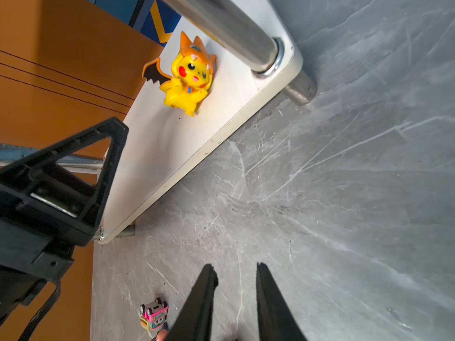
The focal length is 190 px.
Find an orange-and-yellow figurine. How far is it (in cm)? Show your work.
Pixel: (186, 87)
Endpoints: (166, 93), (208, 55)
Apparent size = √((208 − 166)² + (93 − 55)²) = 57 px
Actual size ≈ 5.5 cm
Depth = focal length × actual size ÷ apparent size = 190 × 5.5 ÷ 57 = 18.3 cm
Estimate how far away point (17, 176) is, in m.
0.12
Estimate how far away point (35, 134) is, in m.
0.64
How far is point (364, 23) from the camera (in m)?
0.17
